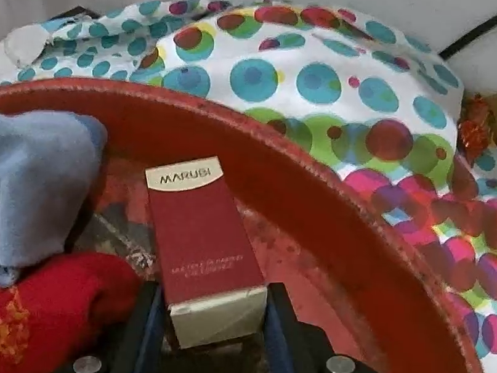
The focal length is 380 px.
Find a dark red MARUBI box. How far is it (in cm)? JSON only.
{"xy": [202, 241], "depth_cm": 12.0}
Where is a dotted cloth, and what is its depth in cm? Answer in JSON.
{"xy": [338, 87], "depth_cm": 19.0}
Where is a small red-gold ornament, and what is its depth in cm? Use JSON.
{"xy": [480, 124], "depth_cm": 20.3}
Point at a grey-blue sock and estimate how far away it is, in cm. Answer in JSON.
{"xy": [24, 192], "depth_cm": 10.3}
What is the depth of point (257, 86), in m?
0.19
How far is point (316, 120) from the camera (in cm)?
18.7
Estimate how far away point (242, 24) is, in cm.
22.1
